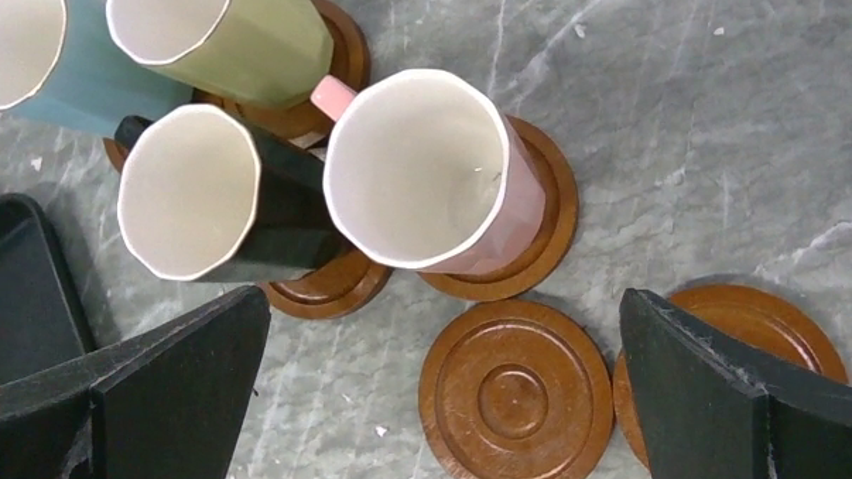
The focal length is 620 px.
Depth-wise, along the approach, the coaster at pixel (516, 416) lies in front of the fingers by 5.4 cm.
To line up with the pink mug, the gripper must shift left.
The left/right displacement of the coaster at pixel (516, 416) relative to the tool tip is 3.2 cm to the right.
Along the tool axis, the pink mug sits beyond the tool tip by 14.7 cm.
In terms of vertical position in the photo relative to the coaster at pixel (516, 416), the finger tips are further up.
